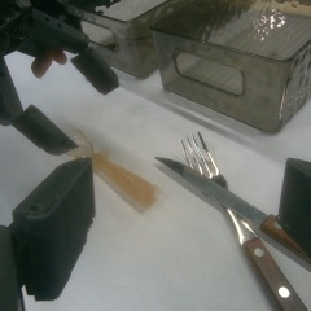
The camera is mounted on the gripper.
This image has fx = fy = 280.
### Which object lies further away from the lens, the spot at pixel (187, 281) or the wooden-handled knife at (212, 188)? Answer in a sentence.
That's the wooden-handled knife at (212, 188).

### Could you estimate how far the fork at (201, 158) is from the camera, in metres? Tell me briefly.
0.256 m or so.

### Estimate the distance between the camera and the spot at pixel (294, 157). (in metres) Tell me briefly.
Close to 0.239 m.

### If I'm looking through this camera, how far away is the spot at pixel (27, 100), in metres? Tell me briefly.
Roughly 0.383 m from the viewpoint.

